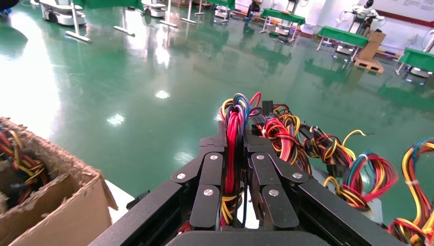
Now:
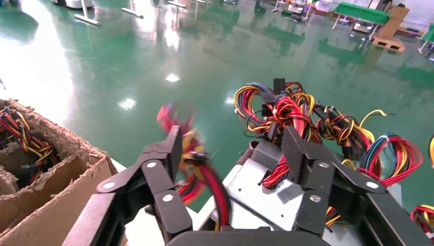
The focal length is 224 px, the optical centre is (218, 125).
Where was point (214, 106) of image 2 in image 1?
[204, 123]
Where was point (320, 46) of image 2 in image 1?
[305, 66]
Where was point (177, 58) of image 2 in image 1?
[167, 75]
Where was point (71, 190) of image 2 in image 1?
[64, 210]
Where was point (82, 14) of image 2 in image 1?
[73, 30]
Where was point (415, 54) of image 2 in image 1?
[394, 75]
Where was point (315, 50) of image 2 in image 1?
[301, 70]
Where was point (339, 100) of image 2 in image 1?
[325, 117]
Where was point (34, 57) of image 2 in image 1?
[21, 72]
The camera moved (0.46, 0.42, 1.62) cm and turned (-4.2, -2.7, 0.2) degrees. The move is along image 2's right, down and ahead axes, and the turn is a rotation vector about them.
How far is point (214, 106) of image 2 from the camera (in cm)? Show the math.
Match in image 1: (204, 123)
Lens distortion: small
Corrected for the turn = (204, 123) rotated by (4.2, 2.7, -0.2) degrees = (215, 107)
Parallax in x = 215 - 214 = 1 px, too small to triangulate
Depth by eye ≈ 215.6 cm
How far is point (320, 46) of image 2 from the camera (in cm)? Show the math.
Match in image 1: (305, 66)
Lens distortion: small
Corrected for the turn = (305, 66) rotated by (4.2, 2.7, -0.2) degrees = (319, 46)
Parallax in x = 319 - 320 = -1 px, too small to triangulate
Depth by eye ≈ 425.9 cm
